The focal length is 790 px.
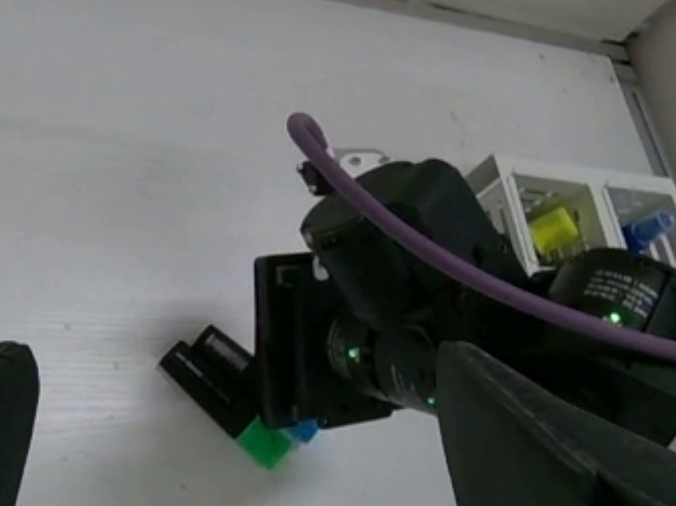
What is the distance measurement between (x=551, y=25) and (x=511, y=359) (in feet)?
2.390

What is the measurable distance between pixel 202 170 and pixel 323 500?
26.4 cm

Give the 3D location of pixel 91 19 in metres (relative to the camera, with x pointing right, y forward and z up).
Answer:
(-0.198, 0.623, 0.188)

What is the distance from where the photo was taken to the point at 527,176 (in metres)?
0.588

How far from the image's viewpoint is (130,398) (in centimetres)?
50.5

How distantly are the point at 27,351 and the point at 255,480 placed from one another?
15.99 inches

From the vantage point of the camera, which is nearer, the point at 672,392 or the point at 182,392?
the point at 672,392

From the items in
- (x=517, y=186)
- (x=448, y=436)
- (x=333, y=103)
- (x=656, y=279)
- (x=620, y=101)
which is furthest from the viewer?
(x=620, y=101)

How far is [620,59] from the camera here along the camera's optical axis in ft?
3.213

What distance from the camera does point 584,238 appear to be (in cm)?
61.3

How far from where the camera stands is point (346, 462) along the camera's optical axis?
1.838 feet

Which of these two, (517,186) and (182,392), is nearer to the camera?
(182,392)

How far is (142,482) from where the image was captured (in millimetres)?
485

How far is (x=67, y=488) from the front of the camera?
0.462 m

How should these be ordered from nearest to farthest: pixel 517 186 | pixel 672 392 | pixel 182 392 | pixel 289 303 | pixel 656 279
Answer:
pixel 672 392 → pixel 656 279 → pixel 289 303 → pixel 182 392 → pixel 517 186

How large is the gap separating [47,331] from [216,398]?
0.392ft

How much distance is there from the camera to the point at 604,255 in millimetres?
332

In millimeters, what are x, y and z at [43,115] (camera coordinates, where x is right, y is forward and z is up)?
(-216, 563, 101)

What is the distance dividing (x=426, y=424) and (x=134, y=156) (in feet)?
0.989

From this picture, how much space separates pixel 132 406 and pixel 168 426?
2.8 centimetres

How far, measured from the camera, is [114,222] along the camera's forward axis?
21.81 inches

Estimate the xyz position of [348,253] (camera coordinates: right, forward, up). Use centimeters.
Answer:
(0.4, 33.5, 0.0)

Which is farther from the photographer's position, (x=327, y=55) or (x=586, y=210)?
(x=327, y=55)
